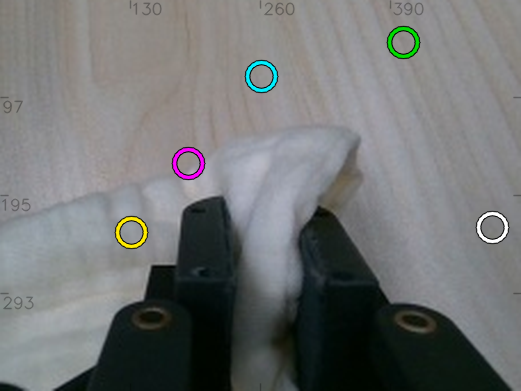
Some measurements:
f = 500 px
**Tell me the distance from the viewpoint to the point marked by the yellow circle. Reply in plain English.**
The point marked by the yellow circle lies at roughly 3.5 inches from the camera.

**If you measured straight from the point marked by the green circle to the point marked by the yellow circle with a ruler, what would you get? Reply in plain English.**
A string stretched from the point marked by the green circle to the point marked by the yellow circle would measure 3.8 inches.

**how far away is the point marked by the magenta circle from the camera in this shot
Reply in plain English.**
The estimated depth of the point marked by the magenta circle from the camera is 5.0 inches.

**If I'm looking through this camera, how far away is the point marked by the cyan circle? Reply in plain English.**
Looking through the camera, the point marked by the cyan circle is about 5.4 inches away.

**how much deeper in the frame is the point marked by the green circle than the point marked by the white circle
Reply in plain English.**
The point marked by the green circle sits deeper in the scene than the point marked by the white circle, by 0.9 inches.

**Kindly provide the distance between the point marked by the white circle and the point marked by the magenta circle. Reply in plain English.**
In the real scene, the point marked by the white circle and the point marked by the magenta circle are separated by 2.9 inches, point to point.

